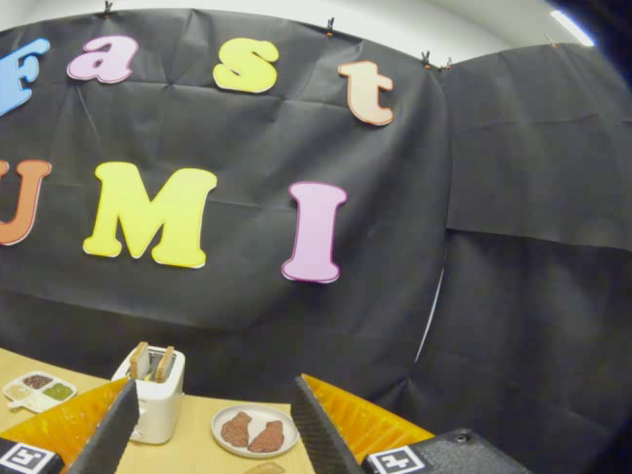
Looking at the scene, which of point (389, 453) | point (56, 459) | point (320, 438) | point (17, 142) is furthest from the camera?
point (17, 142)

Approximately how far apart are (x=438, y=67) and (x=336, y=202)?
1009 mm

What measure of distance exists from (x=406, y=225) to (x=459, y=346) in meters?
0.46

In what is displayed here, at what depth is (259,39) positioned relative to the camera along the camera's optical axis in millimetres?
945

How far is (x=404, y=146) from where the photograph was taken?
1033mm

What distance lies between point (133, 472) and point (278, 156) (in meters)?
0.96

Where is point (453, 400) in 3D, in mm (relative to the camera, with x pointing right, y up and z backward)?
(472, -527, -772)

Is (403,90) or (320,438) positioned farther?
(403,90)

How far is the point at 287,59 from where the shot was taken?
3.156ft

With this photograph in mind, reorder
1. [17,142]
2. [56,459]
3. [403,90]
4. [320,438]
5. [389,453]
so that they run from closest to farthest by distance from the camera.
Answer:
[56,459], [389,453], [320,438], [17,142], [403,90]

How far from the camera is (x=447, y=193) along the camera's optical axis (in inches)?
42.21

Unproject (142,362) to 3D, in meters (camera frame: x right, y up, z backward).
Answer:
(-0.335, -0.291, -0.515)

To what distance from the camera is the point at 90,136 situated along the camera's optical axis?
721 mm

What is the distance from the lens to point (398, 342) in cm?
95.1

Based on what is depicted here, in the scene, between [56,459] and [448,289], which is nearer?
[56,459]

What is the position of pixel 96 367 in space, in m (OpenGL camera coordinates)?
(-0.618, -0.440, -0.676)

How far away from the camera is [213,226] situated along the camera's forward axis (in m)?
0.83

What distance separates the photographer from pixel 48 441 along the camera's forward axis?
0.05 meters

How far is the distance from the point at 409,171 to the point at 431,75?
0.61 m

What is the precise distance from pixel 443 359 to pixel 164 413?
0.82 meters

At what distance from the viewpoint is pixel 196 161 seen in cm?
83.6

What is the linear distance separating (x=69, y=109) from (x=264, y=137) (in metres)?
0.64
